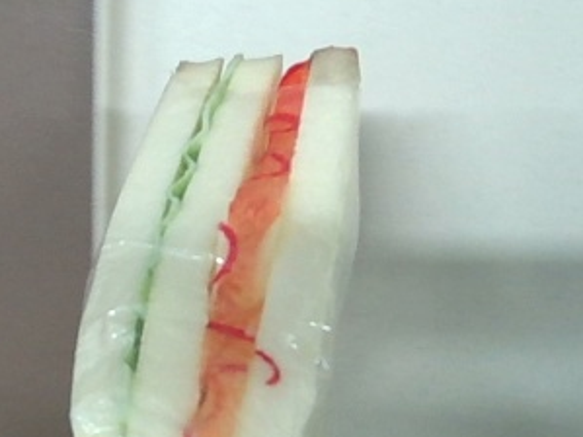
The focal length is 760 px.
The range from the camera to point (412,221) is 26 cm.
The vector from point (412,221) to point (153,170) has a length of 12 cm.
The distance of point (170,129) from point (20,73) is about 12 cm.
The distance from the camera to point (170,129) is 18 cm.
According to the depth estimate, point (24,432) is 29 cm from the camera.
